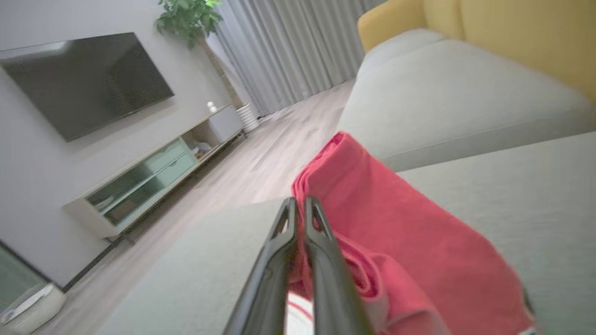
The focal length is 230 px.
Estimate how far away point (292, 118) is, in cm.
295.8
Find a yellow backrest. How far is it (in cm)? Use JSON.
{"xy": [538, 31], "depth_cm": 52.1}
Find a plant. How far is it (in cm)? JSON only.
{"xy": [189, 19], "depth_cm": 271.9}
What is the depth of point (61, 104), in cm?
169.4
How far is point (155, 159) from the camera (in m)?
2.003
